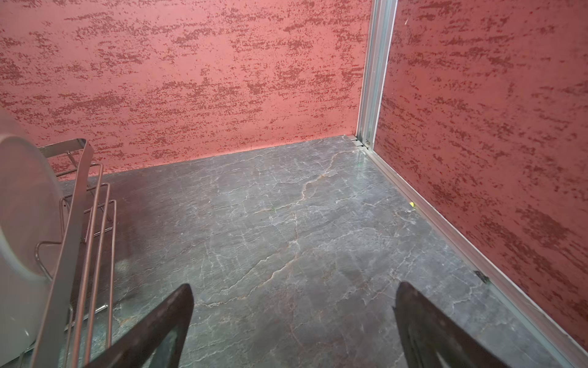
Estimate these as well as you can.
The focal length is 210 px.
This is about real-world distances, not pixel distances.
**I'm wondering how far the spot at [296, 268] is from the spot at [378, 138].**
0.372m

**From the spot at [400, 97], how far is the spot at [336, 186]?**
0.212m

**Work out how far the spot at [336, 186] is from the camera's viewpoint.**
0.335m

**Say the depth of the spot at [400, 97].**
0.391m

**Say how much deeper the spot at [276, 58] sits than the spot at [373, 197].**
0.084m

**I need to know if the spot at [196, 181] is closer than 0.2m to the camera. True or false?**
false

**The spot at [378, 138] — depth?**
0.487m

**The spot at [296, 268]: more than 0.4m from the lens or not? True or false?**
false

